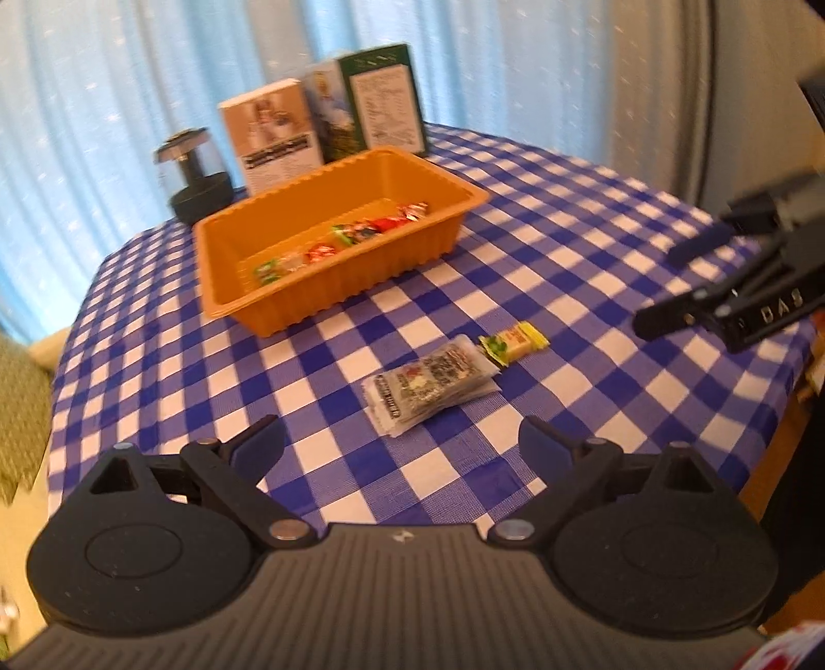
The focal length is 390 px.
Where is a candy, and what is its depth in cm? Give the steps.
Location: (520, 340)
Edges: (508, 328), (521, 357)
Span in the image = sqrt((521 - 508)**2 + (357 - 328)**2) = 32 px
True span ~ 2.4 cm
Distance = focal length * true span / span in the image = 390 * 2.4 / 32 = 29.2 cm
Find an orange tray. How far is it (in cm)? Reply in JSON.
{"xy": [296, 215], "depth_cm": 45.6}
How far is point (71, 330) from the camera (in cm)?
43.3
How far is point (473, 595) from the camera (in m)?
0.045
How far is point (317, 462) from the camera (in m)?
0.240
